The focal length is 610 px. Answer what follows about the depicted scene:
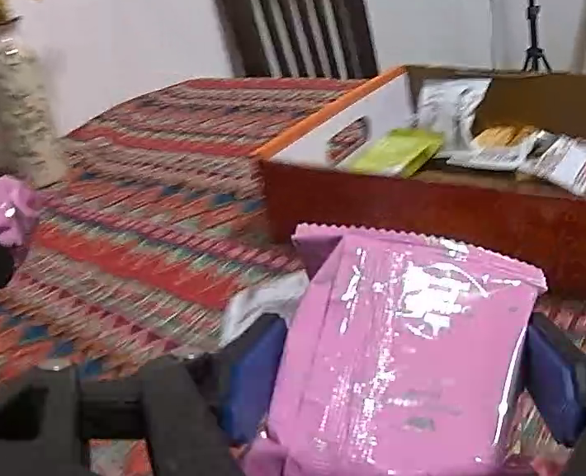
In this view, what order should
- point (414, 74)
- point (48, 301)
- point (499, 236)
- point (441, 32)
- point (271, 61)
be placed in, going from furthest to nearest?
point (441, 32) → point (271, 61) → point (414, 74) → point (48, 301) → point (499, 236)

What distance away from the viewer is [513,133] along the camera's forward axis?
49.5cm

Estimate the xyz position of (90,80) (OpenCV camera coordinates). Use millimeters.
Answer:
(-304, -222, 848)

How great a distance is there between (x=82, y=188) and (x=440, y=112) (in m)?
0.382

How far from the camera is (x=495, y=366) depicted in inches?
4.57

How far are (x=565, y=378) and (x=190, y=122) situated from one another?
2.358 ft

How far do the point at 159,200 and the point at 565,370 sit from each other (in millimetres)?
501

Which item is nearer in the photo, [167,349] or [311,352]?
[311,352]

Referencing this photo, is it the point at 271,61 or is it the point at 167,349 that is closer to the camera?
the point at 167,349

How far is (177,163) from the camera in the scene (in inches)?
25.18

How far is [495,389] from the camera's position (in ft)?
0.372

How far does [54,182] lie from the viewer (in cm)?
67.4

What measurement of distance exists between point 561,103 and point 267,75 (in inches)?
25.74

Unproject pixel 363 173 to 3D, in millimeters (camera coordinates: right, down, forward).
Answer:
(42, -38, 364)

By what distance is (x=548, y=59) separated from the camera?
5.679 ft

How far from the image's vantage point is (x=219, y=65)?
103.6cm

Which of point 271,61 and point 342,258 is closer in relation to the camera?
point 342,258

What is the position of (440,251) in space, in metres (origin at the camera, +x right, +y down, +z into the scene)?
(0.033, 0.003, 0.134)

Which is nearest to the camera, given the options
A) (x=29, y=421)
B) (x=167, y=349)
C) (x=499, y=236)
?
(x=29, y=421)

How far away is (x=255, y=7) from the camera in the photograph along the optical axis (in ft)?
3.311

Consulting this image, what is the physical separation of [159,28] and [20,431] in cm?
93.1

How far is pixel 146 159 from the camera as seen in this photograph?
2.211 ft

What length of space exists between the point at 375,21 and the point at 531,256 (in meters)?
1.152
